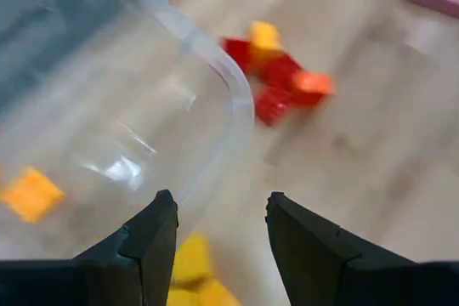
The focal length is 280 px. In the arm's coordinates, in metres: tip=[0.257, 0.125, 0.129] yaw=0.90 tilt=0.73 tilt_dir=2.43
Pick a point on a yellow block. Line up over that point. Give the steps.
Yellow block: at (192, 267)
Going straight down, the gripper lands at: (205, 237)
Gap right in the image ≈ -0.012 m
Gap up in the image ≈ -0.024 m
Image right, in the arm's axes = (cos(yaw), sin(yaw)) = (cos(0.90), sin(0.90)) = (0.622, 0.783)
Image up, in the arm's axes = (-sin(yaw), cos(yaw)) = (-0.783, 0.622)
Move = gap right · image right + gap up · image up = -0.012 · (0.622, 0.783) + (-0.024) · (-0.783, 0.622) = (0.011, -0.024) m
Goal = tip + move = (0.257, 0.125) + (0.011, -0.024) = (0.268, 0.101) m
Length of the move = √(0.011² + (-0.024)²) = 0.026 m
Lined up before the move (within 0.02 m)? 0.026 ≥ 0.02, so no
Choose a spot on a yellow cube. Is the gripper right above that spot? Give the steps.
Yellow cube: at (266, 48)
Going straight down, the gripper lands at: (205, 237)
Gap right in the image ≈ 0.061 m
Gap up in the image ≈ 0.175 m
Image right, in the arm's axes = (cos(yaw), sin(yaw)) = (cos(0.90), sin(0.90)) = (0.622, 0.783)
Image up, in the arm's axes = (-sin(yaw), cos(yaw)) = (-0.783, 0.622)
Move = gap right · image right + gap up · image up = 0.061 · (0.622, 0.783) + 0.175 · (-0.783, 0.622) = (-0.099, 0.157) m
Goal = tip + move = (0.257, 0.125) + (-0.099, 0.157) = (0.158, 0.282) m
Length of the move = √((-0.099)² + 0.157²) = 0.186 m
Lined up (within 0.02 m)? 0.186 ≥ 0.02, so no
